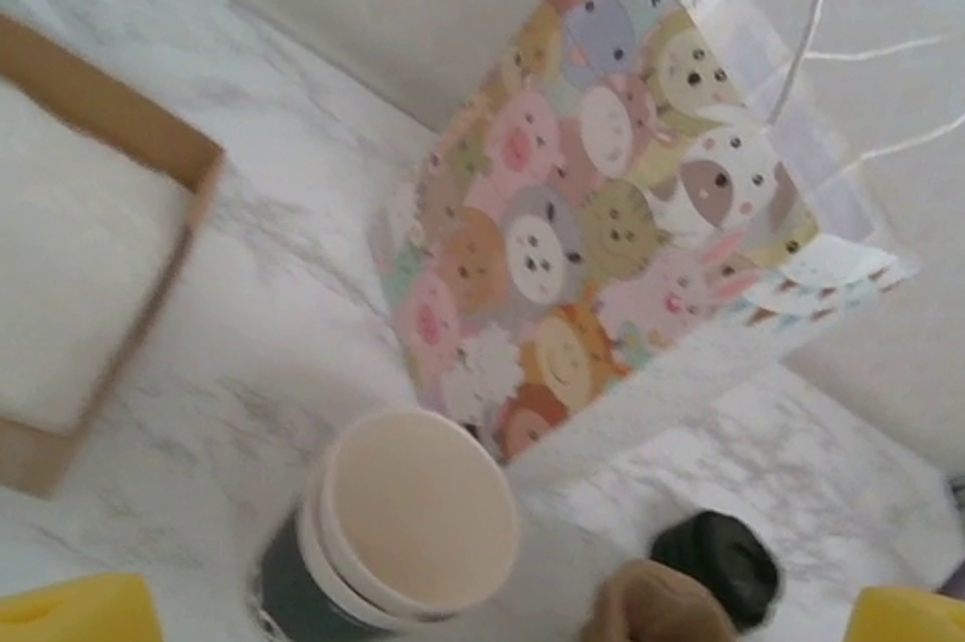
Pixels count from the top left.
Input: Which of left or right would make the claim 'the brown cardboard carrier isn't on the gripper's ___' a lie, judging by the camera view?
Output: Left
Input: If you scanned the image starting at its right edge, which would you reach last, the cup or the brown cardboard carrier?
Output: The brown cardboard carrier
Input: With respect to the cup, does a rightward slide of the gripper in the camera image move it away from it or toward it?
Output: Away from it
